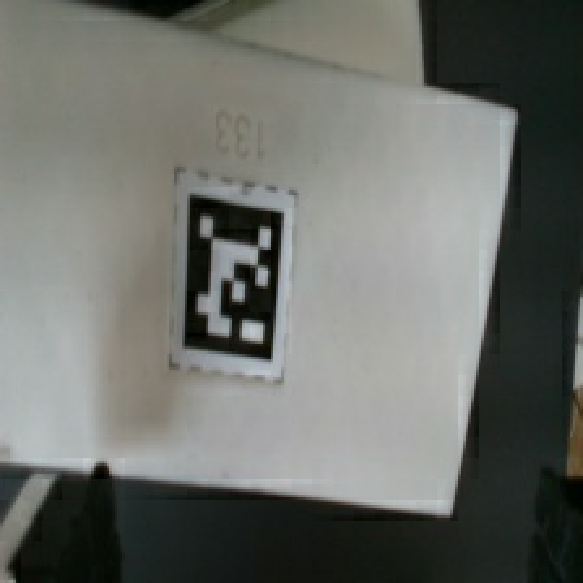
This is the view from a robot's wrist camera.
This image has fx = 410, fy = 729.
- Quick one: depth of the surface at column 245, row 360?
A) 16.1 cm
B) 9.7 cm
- B) 9.7 cm
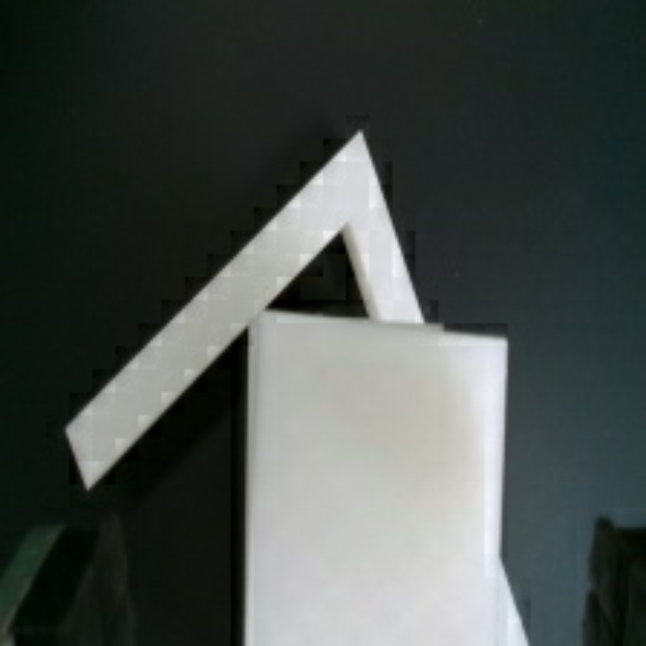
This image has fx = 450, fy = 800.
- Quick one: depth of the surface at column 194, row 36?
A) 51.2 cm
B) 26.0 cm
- B) 26.0 cm
